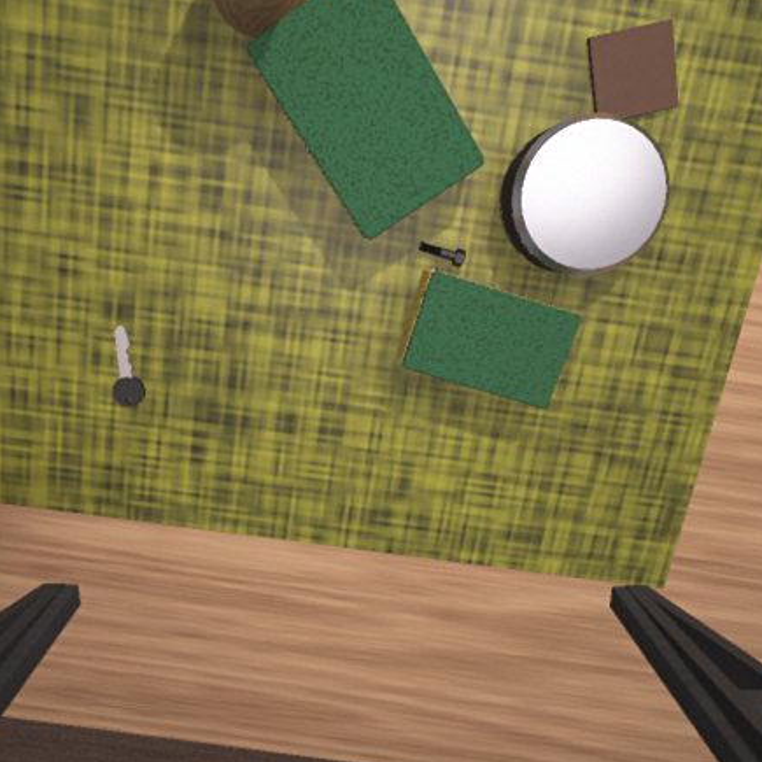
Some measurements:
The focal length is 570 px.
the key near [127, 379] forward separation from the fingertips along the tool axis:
26 cm.
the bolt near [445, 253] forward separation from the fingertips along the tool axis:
25 cm.
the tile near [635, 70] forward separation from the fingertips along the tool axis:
26 cm.
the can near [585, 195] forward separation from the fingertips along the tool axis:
23 cm.
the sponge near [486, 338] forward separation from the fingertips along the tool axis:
22 cm.
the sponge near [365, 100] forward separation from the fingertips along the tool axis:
22 cm.
